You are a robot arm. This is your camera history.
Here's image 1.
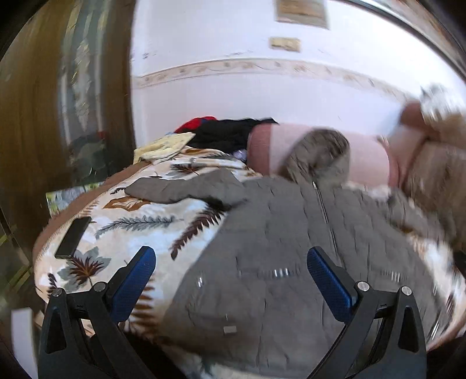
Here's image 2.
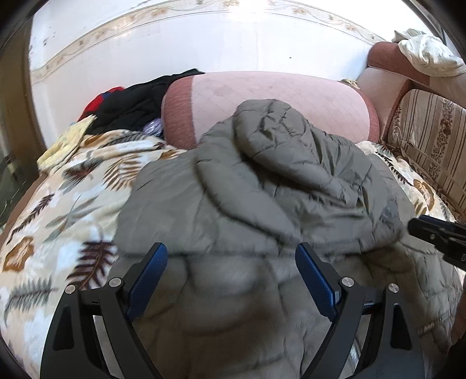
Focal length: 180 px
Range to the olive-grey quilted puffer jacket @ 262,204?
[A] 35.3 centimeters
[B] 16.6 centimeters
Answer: [B] 16.6 centimeters
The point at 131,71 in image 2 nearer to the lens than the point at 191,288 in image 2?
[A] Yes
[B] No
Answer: [B] No
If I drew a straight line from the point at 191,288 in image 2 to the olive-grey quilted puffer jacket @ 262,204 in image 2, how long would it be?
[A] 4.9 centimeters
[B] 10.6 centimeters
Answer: [B] 10.6 centimeters
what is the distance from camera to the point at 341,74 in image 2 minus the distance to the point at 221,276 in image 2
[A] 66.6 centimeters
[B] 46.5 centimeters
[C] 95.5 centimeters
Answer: [B] 46.5 centimeters
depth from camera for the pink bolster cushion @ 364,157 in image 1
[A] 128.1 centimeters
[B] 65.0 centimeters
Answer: [B] 65.0 centimeters
